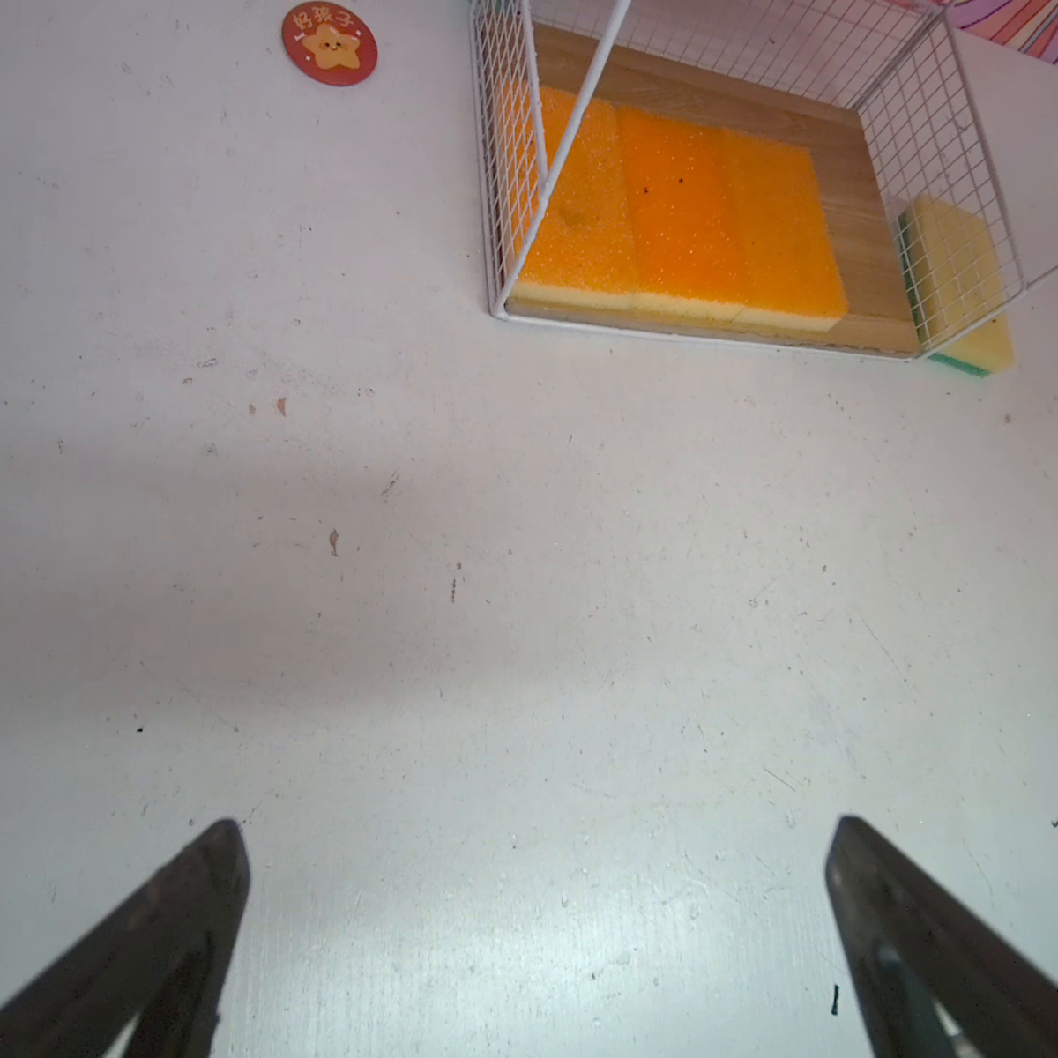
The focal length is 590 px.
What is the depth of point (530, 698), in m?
0.27
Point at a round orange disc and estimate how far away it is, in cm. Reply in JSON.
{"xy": [327, 38], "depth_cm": 32.4}
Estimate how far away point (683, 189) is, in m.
0.34
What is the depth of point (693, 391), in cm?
34.5
